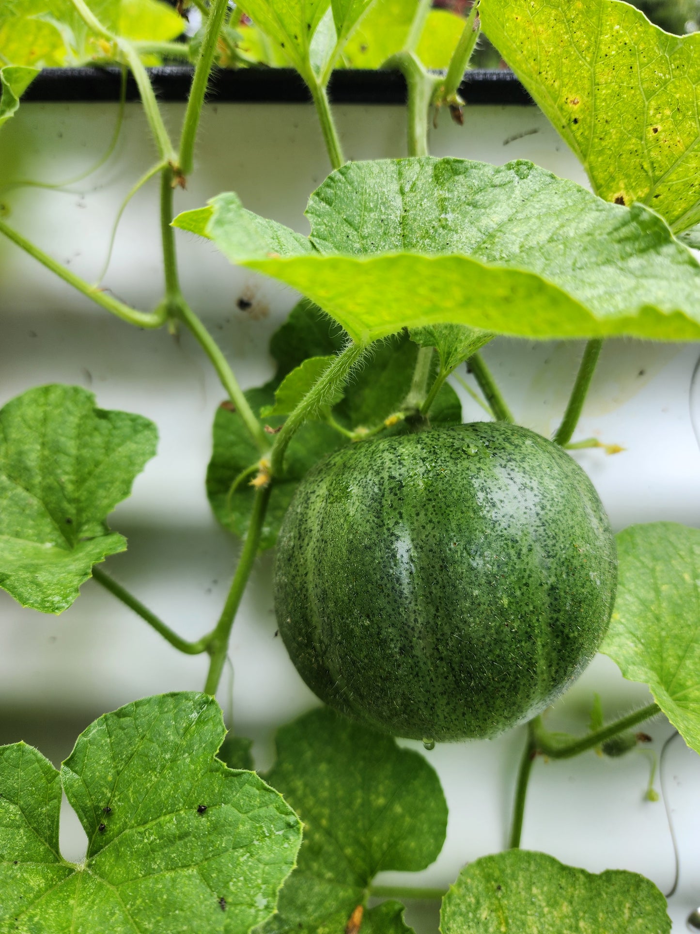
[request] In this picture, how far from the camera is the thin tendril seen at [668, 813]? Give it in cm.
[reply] The camera is 32.1cm from the thin tendril seen at [668, 813].
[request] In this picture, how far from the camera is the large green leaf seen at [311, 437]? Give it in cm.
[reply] The camera is 31.6cm from the large green leaf seen at [311, 437].
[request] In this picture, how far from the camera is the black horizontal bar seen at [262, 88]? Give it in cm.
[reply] The camera is 31.5cm from the black horizontal bar seen at [262, 88].
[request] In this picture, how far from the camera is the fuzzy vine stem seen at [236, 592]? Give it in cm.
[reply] The camera is 30.0cm from the fuzzy vine stem seen at [236, 592].
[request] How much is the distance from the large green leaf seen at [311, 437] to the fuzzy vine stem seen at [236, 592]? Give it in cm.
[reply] Around 7.0cm, point to point.
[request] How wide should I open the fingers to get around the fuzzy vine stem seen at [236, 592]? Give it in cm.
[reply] I'd estimate 0.5cm.
